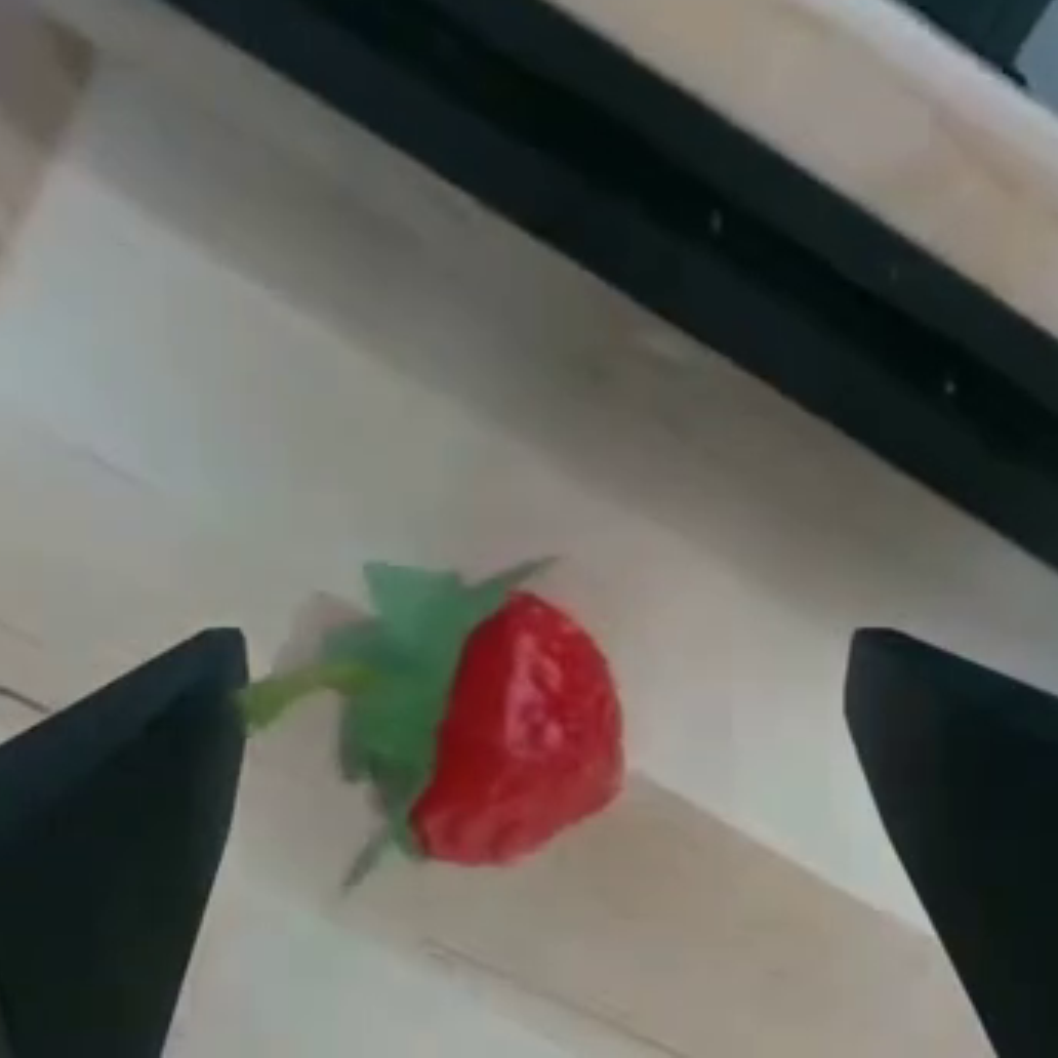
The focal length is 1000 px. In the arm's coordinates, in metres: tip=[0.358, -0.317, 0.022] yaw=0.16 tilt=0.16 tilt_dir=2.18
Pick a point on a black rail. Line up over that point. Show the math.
Black rail: at (795, 290)
Spot straight below the gripper: (580, 603)
Gap right in the image ≈ 0.026 m
Gap up in the image ≈ 0.041 m
Image right, in the arm's axes = (cos(yaw), sin(yaw)) = (cos(0.16), sin(0.16)) = (0.987, 0.159)
Image up, in the arm's axes = (-sin(yaw), cos(yaw)) = (-0.159, 0.987)
Move = gap right × image right + gap up × image up = 0.026 × (0.987, 0.159) + 0.041 × (-0.159, 0.987) = (0.019, 0.045) m
Target = tip + move = (0.358, -0.317) + (0.019, 0.045) = (0.377, -0.272) m
Distance to move = √(0.019² + 0.045²) = 0.049 m
Lined up before the move (within 0.02 m)? 0.049 ≥ 0.02, so no
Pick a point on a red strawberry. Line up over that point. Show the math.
Red strawberry: at (502, 730)
Spot straight below the gripper: (580, 603)
Gap right in the image ≈ -0.010 m
Gap up in the image ≈ -0.018 m
Image right, in the arm's axes = (cos(yaw), sin(yaw)) = (cos(0.16), sin(0.16)) = (0.987, 0.159)
Image up, in the arm's axes = (-sin(yaw), cos(yaw)) = (-0.159, 0.987)
Move = gap right × image right + gap up × image up = -0.010 × (0.987, 0.159) + (-0.018) × (-0.159, 0.987) = (-0.007, -0.019) m
Target = tip + move = (0.358, -0.317) + (-0.007, -0.019) = (0.351, -0.336) m
Distance to move = √((-0.007)² + (-0.019)²) = 0.02025 m
Lined up before the move (within 0.02 m)? 0.02025 ≥ 0.02, so no
